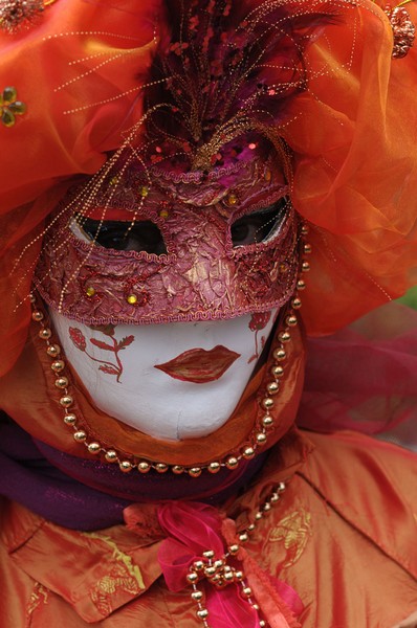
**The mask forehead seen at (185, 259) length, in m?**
0.167 meters

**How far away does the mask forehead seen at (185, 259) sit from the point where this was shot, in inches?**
37.1 inches

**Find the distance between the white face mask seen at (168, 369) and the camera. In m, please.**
0.970 meters

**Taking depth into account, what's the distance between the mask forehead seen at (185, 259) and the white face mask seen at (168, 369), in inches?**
3.1 inches

